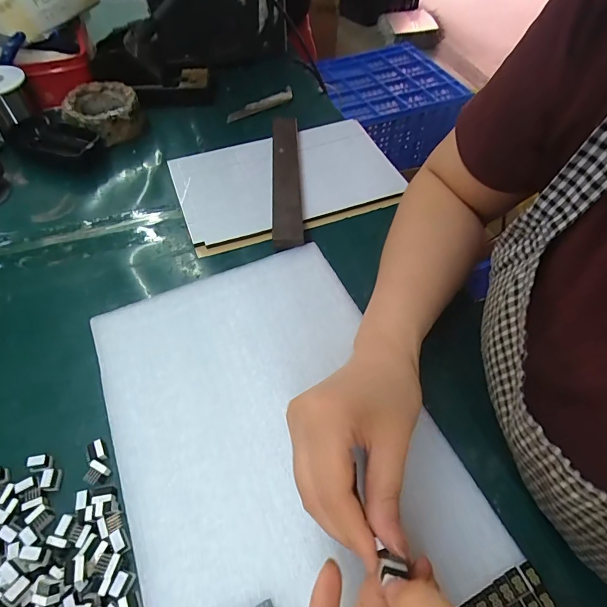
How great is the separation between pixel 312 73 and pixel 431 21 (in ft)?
7.30

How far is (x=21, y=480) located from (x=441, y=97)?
1.31 m

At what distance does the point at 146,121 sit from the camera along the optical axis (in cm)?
50.4

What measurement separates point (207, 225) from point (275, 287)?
0.11m

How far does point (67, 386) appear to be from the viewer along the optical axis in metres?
0.32

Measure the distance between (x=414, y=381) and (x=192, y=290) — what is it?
0.680ft

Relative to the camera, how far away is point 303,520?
0.25 m

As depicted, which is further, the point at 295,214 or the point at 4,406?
the point at 295,214

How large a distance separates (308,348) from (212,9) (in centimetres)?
47.9

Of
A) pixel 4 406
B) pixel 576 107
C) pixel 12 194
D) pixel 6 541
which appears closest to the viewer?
pixel 576 107

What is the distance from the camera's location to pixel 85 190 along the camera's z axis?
0.45m

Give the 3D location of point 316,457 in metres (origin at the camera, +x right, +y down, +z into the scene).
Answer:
(0.006, 0.077, 0.202)

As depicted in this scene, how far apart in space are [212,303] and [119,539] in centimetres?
17.9

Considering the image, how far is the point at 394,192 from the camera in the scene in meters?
0.43

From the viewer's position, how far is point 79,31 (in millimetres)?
558

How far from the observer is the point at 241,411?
0.950 ft

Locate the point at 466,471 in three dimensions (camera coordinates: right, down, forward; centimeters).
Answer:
(10.8, 11.1, 26.6)

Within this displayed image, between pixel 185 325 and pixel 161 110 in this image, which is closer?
pixel 185 325

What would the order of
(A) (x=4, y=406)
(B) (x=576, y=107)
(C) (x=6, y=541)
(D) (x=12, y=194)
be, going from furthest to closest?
(D) (x=12, y=194) > (A) (x=4, y=406) > (C) (x=6, y=541) > (B) (x=576, y=107)

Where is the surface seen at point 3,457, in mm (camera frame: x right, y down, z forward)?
(-208, 107, 279)

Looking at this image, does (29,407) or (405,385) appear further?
(29,407)

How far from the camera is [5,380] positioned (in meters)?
0.32

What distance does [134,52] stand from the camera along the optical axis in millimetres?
509
